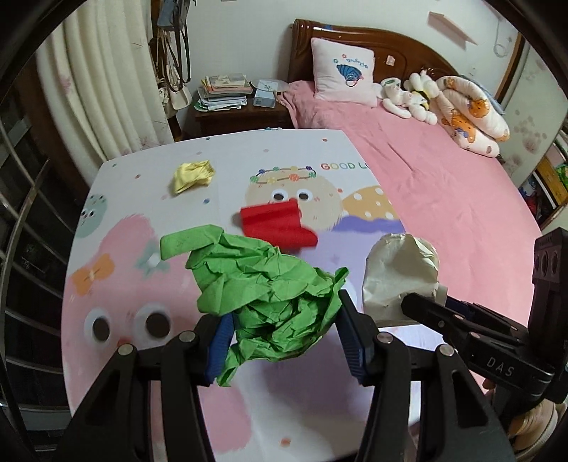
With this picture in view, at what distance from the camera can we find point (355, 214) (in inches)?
15.00

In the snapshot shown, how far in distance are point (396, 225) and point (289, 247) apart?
22.1 centimetres

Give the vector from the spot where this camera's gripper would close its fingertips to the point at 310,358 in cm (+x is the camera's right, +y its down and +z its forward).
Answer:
(3.5, 11.8, 12.3)

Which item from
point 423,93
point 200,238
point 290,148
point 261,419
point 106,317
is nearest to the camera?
point 200,238

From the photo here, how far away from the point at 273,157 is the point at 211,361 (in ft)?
1.415

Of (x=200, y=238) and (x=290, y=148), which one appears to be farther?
(x=290, y=148)

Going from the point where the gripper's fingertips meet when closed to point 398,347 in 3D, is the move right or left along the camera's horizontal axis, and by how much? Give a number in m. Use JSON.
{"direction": "right", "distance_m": 0.043}

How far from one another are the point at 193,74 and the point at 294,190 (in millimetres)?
1119

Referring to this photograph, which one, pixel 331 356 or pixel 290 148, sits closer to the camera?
pixel 331 356

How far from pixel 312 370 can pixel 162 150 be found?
54.0cm

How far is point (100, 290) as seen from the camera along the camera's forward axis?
10.28 inches

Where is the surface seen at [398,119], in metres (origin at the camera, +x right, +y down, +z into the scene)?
(0.628, -0.661, 0.947)

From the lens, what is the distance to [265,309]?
0.098m

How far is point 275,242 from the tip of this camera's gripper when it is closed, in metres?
0.174

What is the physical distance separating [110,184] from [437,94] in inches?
72.25

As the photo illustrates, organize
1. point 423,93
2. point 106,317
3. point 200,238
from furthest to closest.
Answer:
point 423,93
point 106,317
point 200,238

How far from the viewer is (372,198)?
407 millimetres

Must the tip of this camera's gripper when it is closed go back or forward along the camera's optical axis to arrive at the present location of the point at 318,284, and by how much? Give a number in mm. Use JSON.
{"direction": "back", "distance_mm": 21}

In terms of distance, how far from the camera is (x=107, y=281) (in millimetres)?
271

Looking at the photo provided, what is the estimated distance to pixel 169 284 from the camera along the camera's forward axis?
285mm

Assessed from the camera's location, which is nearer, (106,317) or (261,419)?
(261,419)

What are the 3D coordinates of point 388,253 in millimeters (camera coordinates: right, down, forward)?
(86, 11, 166)

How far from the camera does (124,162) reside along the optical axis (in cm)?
41.2

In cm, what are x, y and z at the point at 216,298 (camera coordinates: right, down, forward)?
(-2.9, 2.5, 8.8)

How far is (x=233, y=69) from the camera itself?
96.1 centimetres

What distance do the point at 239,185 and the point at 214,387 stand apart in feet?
1.095

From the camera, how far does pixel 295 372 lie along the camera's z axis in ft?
0.798
